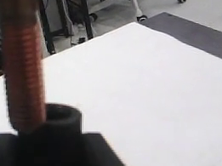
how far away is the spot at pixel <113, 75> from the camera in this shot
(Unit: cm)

70.4

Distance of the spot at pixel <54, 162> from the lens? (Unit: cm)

10.5

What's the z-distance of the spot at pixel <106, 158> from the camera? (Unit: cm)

10.4

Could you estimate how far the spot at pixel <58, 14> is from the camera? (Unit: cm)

258.3

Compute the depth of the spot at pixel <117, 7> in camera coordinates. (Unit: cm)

292.4

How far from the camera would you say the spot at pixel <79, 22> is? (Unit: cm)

266.8

